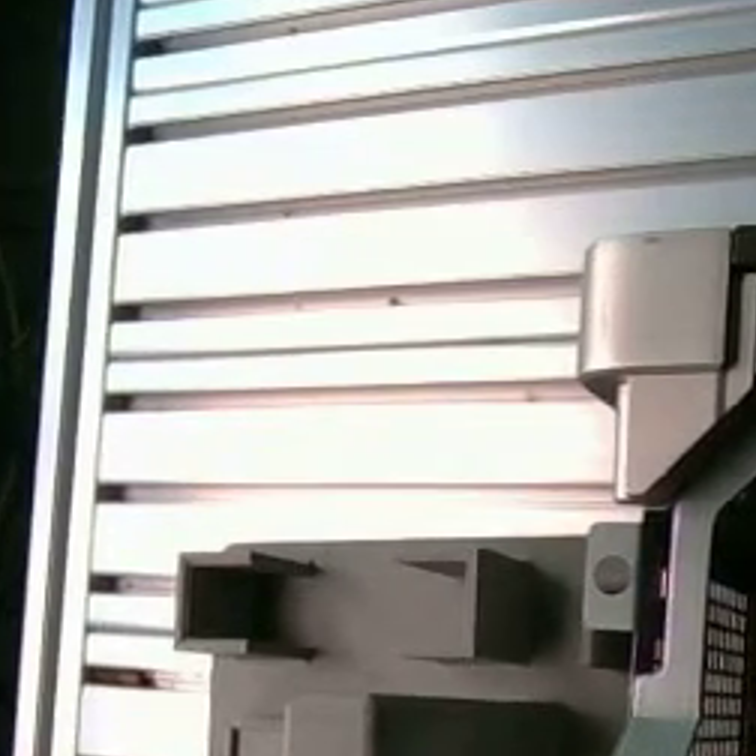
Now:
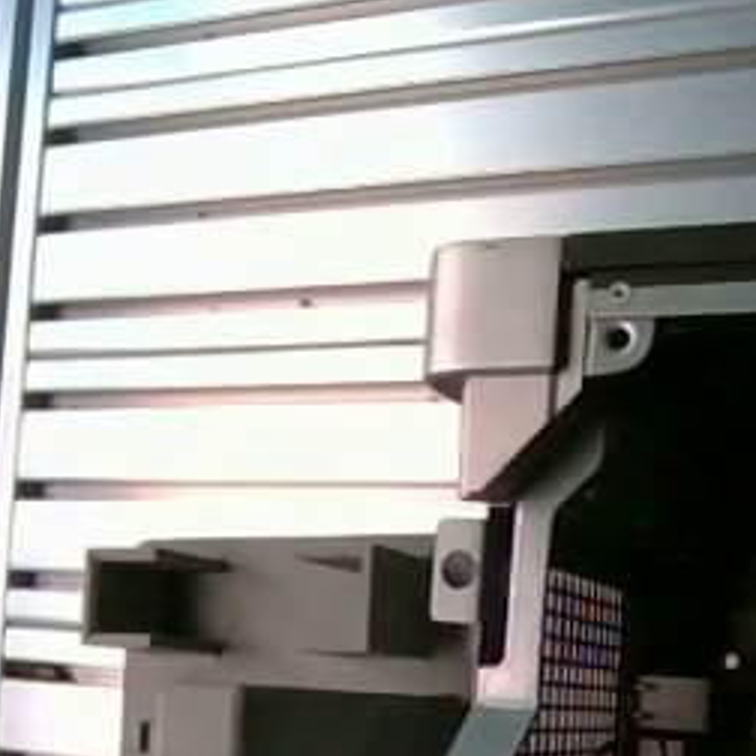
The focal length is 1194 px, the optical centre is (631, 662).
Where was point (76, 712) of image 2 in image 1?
[154, 718]
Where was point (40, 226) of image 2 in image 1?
[120, 226]
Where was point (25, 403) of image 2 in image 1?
[106, 405]
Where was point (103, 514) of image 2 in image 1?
[182, 517]
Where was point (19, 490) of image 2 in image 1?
[100, 493]
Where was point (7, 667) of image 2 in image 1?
[88, 673]
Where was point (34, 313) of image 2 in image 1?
[115, 314]
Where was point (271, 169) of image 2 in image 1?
[359, 166]
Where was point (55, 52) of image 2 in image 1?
[135, 49]
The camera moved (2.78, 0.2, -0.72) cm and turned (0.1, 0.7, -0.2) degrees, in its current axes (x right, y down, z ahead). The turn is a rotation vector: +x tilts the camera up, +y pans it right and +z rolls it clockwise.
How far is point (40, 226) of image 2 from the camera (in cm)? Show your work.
In image 1: (120, 226)
Lens distortion: too large to triangulate
Depth by eye ~ 43.9 cm
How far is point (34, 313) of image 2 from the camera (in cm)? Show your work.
In image 1: (115, 314)
Lens distortion: too large to triangulate
Depth by eye ~ 43.9 cm
